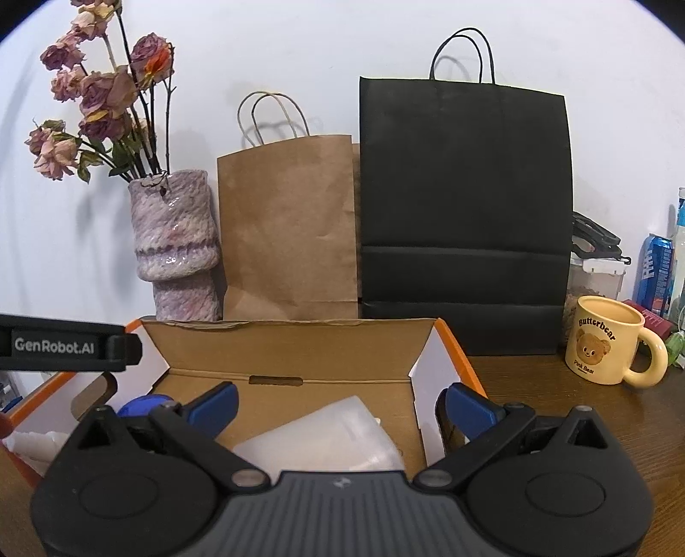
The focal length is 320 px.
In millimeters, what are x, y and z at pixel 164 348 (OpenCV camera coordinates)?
(-205, 44, 321)

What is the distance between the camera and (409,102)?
28.7 centimetres

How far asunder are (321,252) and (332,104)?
22.2 cm

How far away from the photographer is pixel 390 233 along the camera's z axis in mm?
334

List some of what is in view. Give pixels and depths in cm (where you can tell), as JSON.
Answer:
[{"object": "clear container", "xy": [595, 274]}, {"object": "yellow bear mug", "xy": [608, 347], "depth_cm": 25.0}, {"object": "blue can", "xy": [655, 270]}, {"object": "frosted white plastic cup", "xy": [334, 437]}]

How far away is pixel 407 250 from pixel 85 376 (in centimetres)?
35.1

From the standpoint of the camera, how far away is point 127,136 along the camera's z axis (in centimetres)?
29.0

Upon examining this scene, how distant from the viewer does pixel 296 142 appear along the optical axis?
36.4 centimetres

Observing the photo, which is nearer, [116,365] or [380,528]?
[380,528]

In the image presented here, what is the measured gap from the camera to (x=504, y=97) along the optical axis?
0.859 feet

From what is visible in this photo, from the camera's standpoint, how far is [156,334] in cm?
31.5

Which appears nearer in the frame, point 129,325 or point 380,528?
point 380,528

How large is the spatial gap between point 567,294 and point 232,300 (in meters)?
0.46

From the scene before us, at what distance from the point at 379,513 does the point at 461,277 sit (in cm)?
32.2

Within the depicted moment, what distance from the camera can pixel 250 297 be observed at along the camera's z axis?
439 millimetres

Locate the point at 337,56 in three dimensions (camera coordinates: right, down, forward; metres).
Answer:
(-0.009, -0.369, 0.355)

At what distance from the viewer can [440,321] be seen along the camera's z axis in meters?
0.28

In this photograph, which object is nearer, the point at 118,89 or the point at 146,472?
the point at 146,472
